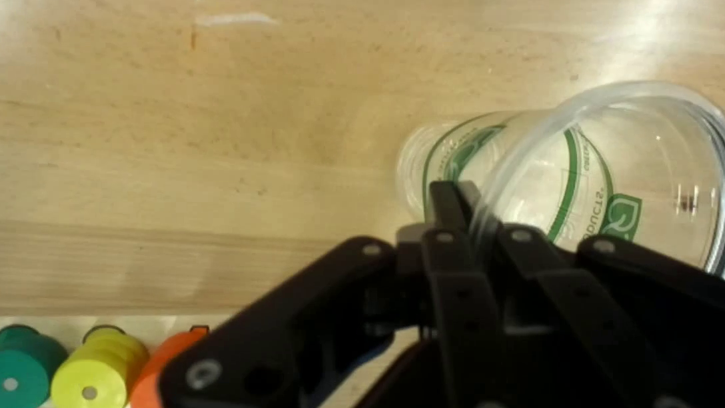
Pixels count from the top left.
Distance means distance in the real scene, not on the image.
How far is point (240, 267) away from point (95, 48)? 139 millimeters
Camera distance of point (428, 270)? 108 millimeters
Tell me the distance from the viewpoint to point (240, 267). 287 millimeters
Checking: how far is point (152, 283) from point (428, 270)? 223 millimeters
